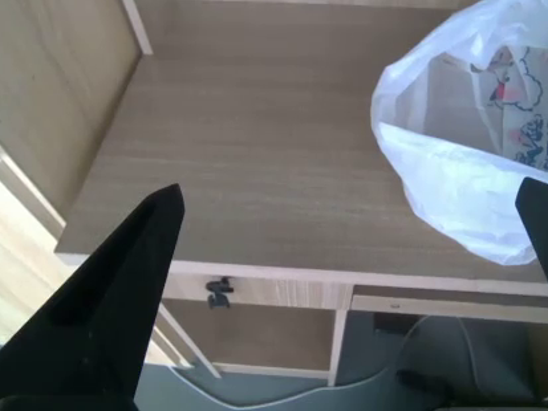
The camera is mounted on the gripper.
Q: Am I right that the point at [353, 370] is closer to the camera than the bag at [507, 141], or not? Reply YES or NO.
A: NO
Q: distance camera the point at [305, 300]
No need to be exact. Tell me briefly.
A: 553 millimeters, roughly.
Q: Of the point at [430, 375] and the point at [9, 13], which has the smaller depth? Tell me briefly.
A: I'd say the point at [9, 13].
